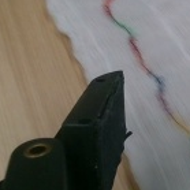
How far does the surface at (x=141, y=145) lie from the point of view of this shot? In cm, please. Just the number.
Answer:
13.8
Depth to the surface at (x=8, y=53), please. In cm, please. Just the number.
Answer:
16.7
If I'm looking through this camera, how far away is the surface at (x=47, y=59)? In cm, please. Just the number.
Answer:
16.3
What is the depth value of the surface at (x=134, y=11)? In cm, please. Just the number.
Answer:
17.2
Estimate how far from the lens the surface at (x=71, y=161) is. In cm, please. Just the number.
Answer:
7.4
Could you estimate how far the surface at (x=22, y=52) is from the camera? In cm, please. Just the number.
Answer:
16.7
